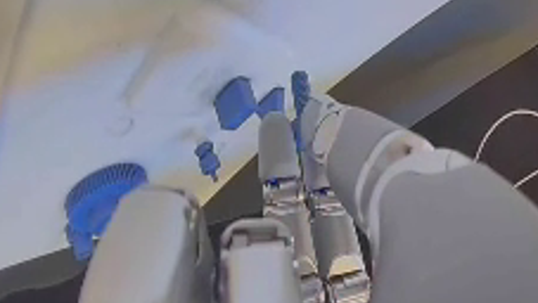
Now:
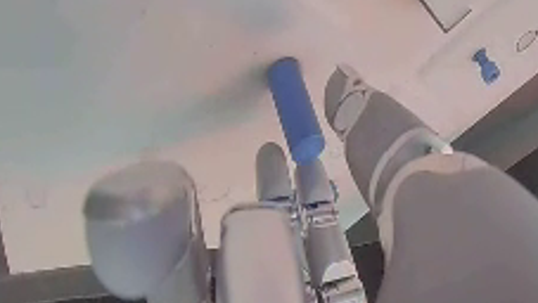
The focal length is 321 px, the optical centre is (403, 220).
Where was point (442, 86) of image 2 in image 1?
[272, 15]
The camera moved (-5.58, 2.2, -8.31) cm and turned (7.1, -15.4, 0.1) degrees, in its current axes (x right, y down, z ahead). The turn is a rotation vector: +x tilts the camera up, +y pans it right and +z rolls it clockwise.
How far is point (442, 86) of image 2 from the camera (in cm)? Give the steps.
In image 1: (272, 15)
Lens distortion: too large to triangulate
Depth: about 24.7 cm
